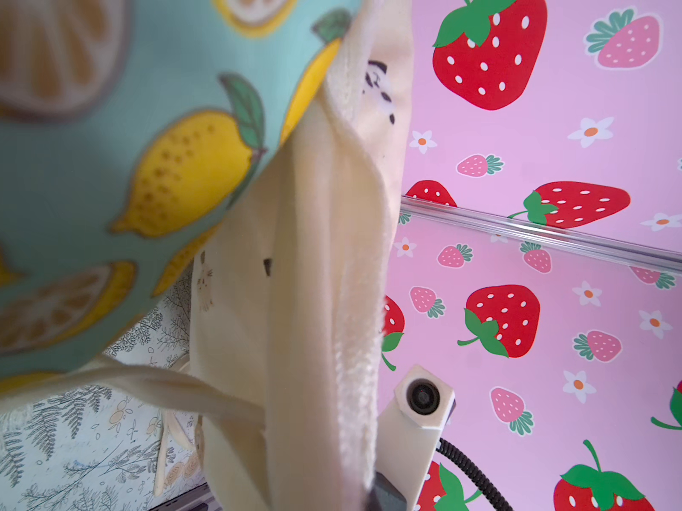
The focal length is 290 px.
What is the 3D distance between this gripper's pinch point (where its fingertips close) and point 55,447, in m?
0.259

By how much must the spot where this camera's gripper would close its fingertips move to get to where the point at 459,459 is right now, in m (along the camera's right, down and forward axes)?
(0.071, 0.058, 0.071)

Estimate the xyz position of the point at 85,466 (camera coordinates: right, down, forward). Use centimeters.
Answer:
(-21.9, 17.0, 23.4)

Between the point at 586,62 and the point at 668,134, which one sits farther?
the point at 668,134

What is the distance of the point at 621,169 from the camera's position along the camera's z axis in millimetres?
564

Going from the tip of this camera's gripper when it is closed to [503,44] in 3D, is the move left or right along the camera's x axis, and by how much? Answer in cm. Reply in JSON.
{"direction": "right", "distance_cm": 25.8}

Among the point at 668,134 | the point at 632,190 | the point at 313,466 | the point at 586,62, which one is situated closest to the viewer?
the point at 313,466

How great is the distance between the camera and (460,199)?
77.1cm

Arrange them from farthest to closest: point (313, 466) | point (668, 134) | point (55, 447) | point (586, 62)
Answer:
point (668, 134) > point (586, 62) > point (55, 447) > point (313, 466)

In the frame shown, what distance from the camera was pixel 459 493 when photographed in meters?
0.568

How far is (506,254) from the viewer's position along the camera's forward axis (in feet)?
2.476

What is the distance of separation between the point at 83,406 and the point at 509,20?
0.672m

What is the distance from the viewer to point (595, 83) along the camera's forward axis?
0.466m

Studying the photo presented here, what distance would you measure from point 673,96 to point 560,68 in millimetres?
164

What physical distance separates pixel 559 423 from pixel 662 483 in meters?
0.178

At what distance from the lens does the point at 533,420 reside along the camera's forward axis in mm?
602

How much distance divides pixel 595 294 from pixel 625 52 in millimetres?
489

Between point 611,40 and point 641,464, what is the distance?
70.8 cm

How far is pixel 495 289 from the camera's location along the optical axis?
0.722m

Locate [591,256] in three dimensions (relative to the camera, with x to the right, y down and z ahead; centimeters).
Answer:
(62.6, 0.4, 72.7)

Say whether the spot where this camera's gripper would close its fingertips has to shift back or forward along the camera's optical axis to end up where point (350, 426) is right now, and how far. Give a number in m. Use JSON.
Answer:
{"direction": "back", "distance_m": 0.030}

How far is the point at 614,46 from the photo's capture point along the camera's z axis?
42.4 cm

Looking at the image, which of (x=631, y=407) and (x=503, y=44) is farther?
(x=631, y=407)

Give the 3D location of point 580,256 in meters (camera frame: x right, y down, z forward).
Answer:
(0.602, 0.004, 0.730)

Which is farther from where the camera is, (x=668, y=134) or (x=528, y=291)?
(x=528, y=291)

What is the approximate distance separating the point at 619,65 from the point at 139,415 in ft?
2.488

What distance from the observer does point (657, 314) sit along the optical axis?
0.656 metres
